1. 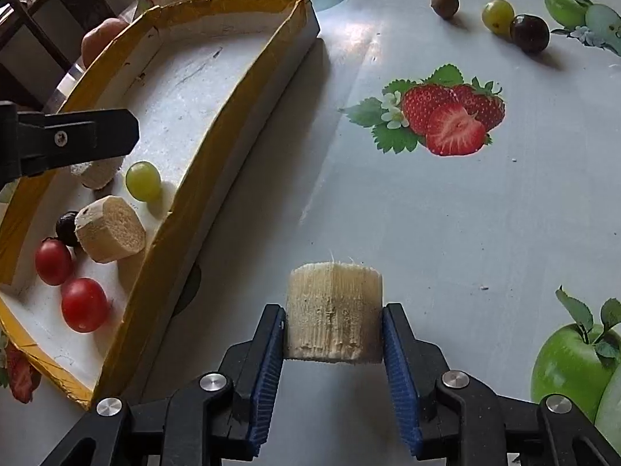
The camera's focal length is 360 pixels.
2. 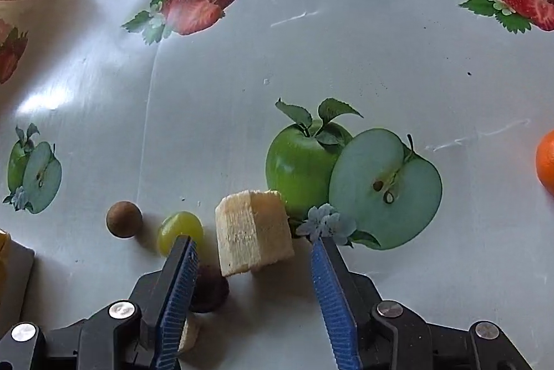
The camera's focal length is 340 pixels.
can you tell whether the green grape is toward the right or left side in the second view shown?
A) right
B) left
B

